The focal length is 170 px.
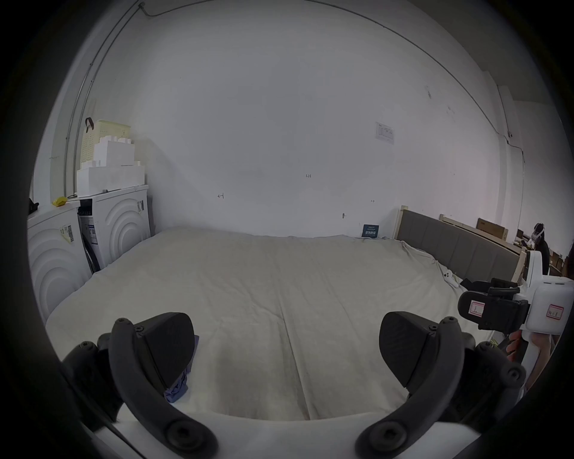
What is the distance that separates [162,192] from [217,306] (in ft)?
3.747

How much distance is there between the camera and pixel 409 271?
2.632 ft

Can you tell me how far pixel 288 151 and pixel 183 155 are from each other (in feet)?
2.654

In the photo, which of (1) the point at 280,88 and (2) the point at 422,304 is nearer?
(2) the point at 422,304

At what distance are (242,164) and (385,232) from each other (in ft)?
4.616

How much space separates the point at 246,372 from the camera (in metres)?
0.295

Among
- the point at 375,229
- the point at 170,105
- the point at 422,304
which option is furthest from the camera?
the point at 375,229

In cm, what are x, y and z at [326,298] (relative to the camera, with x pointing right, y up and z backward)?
(14.8, -25.9, -59.6)

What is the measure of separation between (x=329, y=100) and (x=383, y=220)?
115.5 cm

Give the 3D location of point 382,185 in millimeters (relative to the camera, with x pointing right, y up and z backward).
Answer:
(847, 400, -1336)

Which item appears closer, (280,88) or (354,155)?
(280,88)

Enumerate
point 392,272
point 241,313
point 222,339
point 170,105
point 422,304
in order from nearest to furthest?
point 222,339
point 241,313
point 422,304
point 392,272
point 170,105

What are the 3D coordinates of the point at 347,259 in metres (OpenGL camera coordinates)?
(0.347, -0.172, -0.940)

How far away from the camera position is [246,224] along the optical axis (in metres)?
1.278

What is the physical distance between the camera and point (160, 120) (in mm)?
928

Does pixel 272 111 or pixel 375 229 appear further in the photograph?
pixel 375 229

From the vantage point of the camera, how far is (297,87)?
3.318ft

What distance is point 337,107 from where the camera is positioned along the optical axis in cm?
109.5

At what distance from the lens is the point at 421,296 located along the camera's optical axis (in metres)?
0.591

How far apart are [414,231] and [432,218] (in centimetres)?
19.9

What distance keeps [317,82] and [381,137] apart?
71.9 cm

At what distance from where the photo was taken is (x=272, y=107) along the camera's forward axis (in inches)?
41.11

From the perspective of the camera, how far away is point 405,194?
4.566ft
